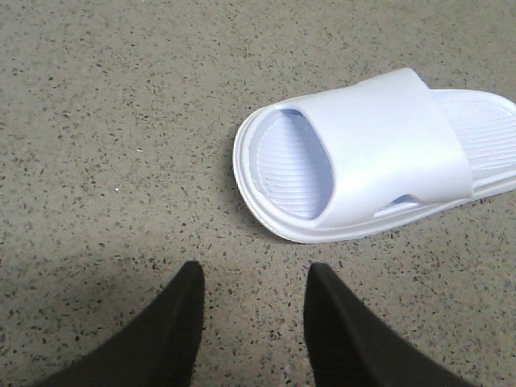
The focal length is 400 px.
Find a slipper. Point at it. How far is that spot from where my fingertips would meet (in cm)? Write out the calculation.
Where the fingertips would meet: pixel (257, 290), depth ~ 11.6 cm
Slipper: pixel (368, 157), depth ~ 22.0 cm
Ahead = object depth - fingertip depth = 22.0 - 11.6 = 10.4 cm
Right of the fingertips ~ 6.1 cm
Down from the fingertips ~ -4.4 cm
Distance = sqrt(ahead**2 + right**2 + down**2) = sqrt(10.4**2 + 6.1**2 + (-4.4)**2) = 12.8 cm
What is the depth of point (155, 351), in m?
0.071
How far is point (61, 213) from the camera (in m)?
0.208
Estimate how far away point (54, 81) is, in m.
0.243
